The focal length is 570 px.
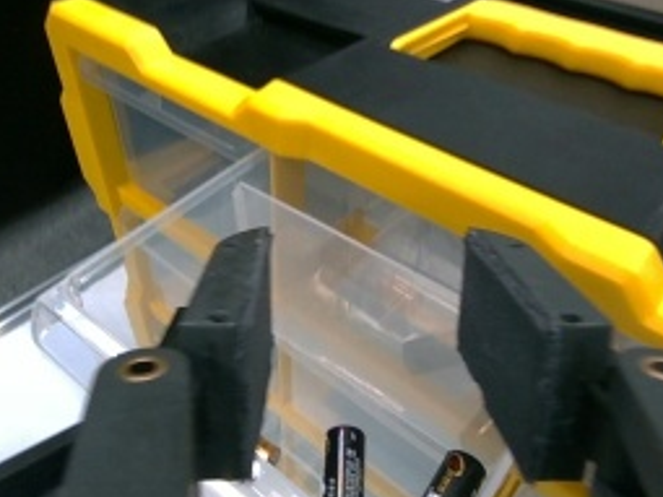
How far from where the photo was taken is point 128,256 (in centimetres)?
16.7

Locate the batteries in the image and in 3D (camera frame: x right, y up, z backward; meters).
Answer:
(344, 474), at (0.004, -0.074, -0.184)

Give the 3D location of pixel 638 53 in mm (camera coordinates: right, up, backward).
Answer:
(122, 77, -225)

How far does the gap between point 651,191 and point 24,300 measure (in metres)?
1.52

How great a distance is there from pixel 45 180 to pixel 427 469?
1.54 metres

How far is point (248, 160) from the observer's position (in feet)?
0.63

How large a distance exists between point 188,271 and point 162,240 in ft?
0.06

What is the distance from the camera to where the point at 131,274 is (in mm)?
172

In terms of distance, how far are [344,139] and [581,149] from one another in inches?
2.76

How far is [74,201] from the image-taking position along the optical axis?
5.513 ft

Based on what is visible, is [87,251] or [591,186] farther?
[87,251]

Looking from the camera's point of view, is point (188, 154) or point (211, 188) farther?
point (188, 154)

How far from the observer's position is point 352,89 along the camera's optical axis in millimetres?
191

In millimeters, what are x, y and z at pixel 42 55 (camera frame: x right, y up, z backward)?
(-694, 462, -1324)

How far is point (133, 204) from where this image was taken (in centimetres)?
31.0

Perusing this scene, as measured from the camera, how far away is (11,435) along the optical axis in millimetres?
426

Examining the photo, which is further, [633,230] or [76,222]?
[76,222]

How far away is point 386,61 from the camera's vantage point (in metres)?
0.21
